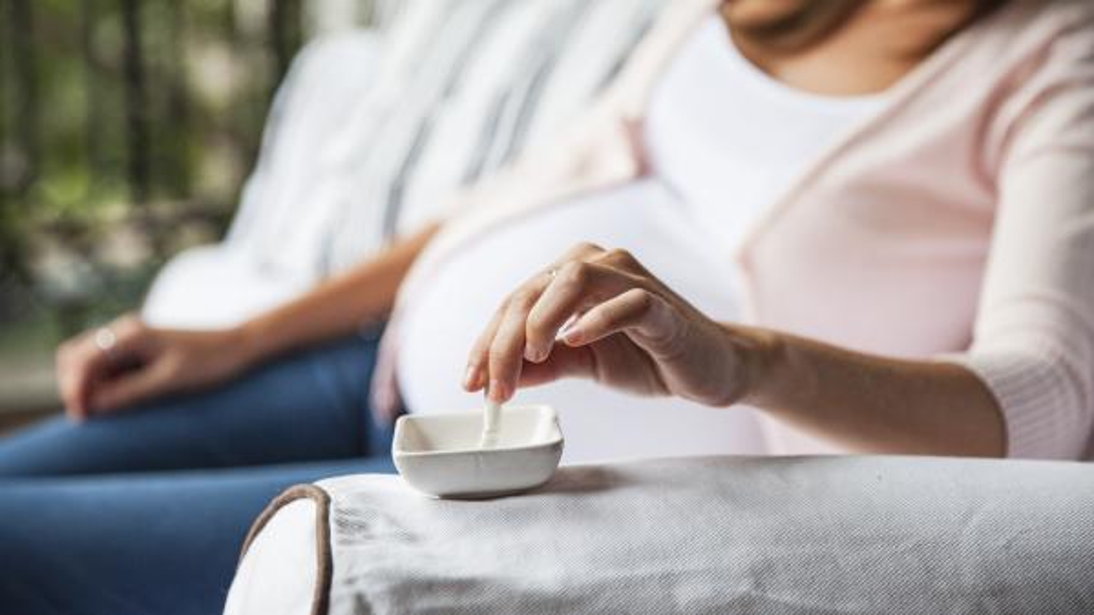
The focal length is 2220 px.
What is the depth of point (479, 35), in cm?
218.3
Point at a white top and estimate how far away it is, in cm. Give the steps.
Pixel: (662, 227)
Endpoints: (464, 409), (789, 88)
Size in the image = sqrt((789 - 464)^2 + (409 - 88)^2) = 457 px
Physical size: about 33.3 cm
Distance from the camera = focal length * physical size / size in the image = 2220 * 33.3 / 457 = 161.8 cm
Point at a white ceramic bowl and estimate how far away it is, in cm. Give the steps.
Pixel: (470, 464)
Endpoints: (393, 457), (561, 446)
Size in the image = sqrt((561 - 393)^2 + (457 - 446)^2) = 168 px
Physical size: about 8.7 cm
Distance from the camera = focal length * physical size / size in the image = 2220 * 8.7 / 168 = 115.0 cm
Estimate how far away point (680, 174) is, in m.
1.666
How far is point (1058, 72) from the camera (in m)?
1.432
